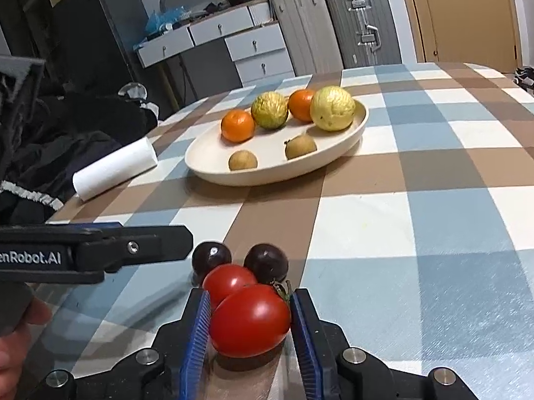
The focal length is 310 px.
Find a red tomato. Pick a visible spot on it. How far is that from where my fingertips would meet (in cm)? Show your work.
Where the fingertips would meet: at (250, 308), depth ≈ 12.9 cm
Red tomato: at (249, 324), depth ≈ 11.5 cm
Forward = object depth - fingertip depth = 11.5 - 12.9 = -1.4 cm
Right of the fingertips ≈ -0.1 cm
Down from the fingertips ≈ 0.2 cm
Total distance = √(forward² + right² + down²) = √((-1.4)² + (-0.1)² + 0.2²) = 1.4 cm
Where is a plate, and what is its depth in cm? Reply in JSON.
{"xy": [208, 155], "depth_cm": 36.0}
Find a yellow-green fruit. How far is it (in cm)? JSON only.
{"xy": [332, 108], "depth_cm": 29.5}
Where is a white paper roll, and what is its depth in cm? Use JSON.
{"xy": [135, 157], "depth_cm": 40.3}
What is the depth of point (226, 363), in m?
0.146
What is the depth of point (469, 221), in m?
0.163
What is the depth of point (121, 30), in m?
1.866
